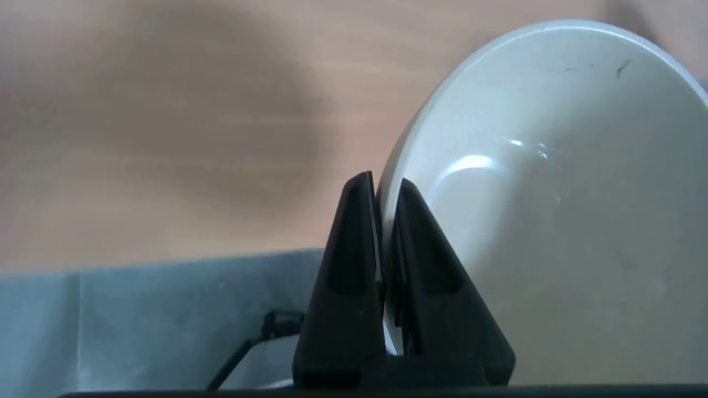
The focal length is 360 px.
[INFO] proximity winner point [167, 197] vs point [559, 234]: point [559, 234]
[INFO] proximity winner point [601, 85] vs point [72, 157]: point [601, 85]
[INFO] proximity winner point [524, 307] vs point [642, 377]: point [642, 377]
[INFO] point [167, 197] ↔ point [642, 377] distance: 9 inches
[INFO] point [72, 157]–point [601, 85] distance: 10 inches
[INFO] point [583, 325] depth from viewpoint: 6 inches
[INFO] real distance point [583, 325] to point [524, 307]: 1 inch
